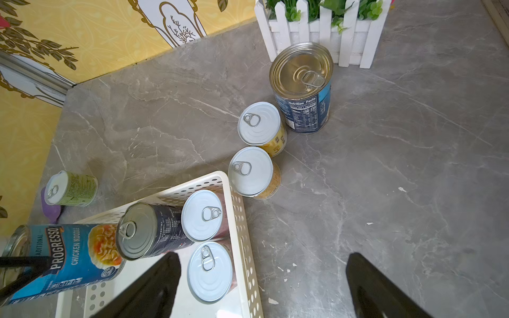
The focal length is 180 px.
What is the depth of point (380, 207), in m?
0.273
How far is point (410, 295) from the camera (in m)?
0.236
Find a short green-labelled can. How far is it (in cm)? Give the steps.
Position in the image: (80, 190)
Edge pixels: (70, 205), (71, 172)
Size in the image = √((71 - 70)² + (205 - 172)²) = 33 px
Real size ≈ 7.4 cm
Depth = focal length · real size / size in the image = 180 · 7.4 / 33 = 40.4 cm
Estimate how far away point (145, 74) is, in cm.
52.7
